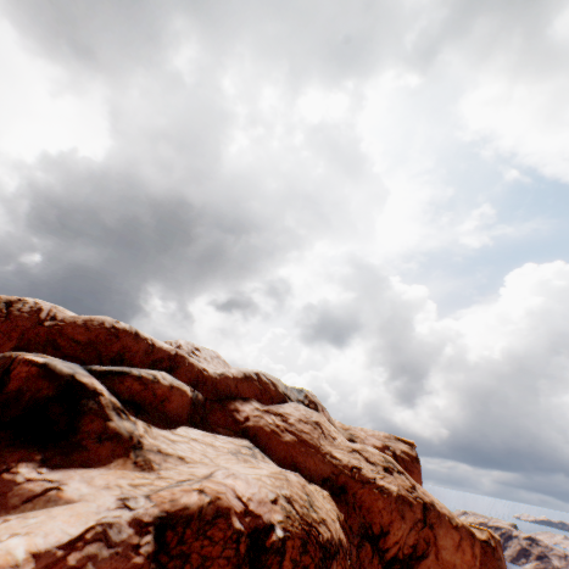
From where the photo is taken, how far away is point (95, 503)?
607 inches

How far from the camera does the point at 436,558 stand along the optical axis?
29605mm

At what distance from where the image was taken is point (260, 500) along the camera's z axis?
57.6 ft

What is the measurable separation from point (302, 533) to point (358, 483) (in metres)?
12.4

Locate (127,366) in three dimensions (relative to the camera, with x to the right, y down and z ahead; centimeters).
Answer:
(-1125, 595, 2791)

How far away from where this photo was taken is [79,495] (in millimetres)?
15892

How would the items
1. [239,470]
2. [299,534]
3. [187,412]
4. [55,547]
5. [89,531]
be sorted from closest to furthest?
[55,547] < [89,531] < [299,534] < [239,470] < [187,412]

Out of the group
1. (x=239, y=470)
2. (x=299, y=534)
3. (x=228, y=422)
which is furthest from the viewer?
(x=228, y=422)

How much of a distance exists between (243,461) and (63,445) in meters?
9.40

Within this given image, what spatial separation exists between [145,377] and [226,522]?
1235 cm

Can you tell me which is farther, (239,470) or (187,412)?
(187,412)

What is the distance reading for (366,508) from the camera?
26954mm

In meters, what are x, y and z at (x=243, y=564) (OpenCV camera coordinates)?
(-1.57, 10.68, 14.79)

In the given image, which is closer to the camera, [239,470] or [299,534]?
[299,534]

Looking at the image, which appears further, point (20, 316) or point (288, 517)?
point (20, 316)

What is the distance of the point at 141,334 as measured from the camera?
29.7 meters

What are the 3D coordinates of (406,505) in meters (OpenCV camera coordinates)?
(9.03, 16.47, 28.90)

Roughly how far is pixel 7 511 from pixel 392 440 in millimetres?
36848

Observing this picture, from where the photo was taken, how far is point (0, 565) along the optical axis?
11352 mm

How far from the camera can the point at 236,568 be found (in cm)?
1446

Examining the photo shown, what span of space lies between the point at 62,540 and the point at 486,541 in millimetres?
53724

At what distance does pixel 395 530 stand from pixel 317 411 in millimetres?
11618

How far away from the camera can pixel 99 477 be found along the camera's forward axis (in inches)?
693
